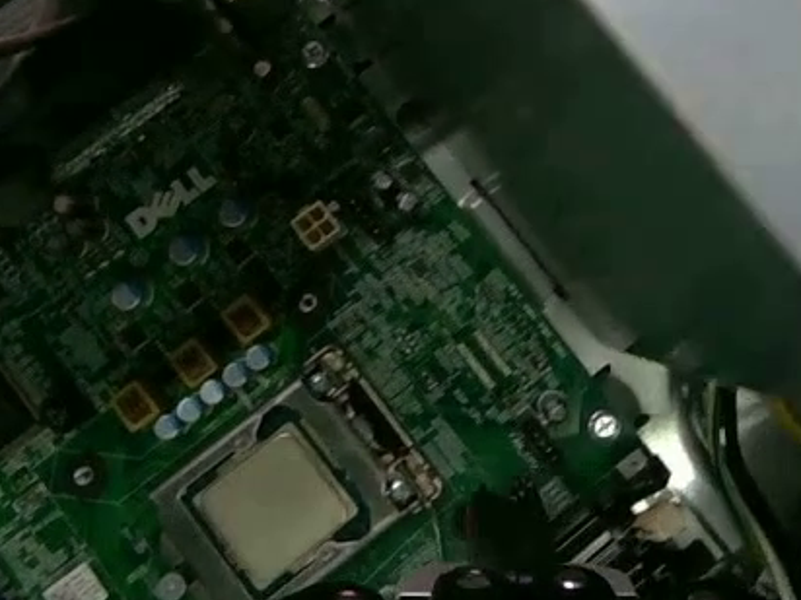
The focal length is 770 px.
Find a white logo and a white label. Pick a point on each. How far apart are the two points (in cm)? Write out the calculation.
White logo: at (193, 185), depth: about 21.7 cm
White label: at (76, 593), depth: about 20.3 cm
Gap across the image: about 11.3 cm
Depth gap = 21.7 - 20.3 = 1.4 cm
Distance = sqrt(gap across the image^2 + depth gap^2) = sqrt(11.3^2 + 1.4^2) = 11.4 cm
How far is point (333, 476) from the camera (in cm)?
20.5
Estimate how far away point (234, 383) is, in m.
0.202
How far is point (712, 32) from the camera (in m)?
0.079
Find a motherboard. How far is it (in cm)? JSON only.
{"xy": [218, 381], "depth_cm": 20.8}
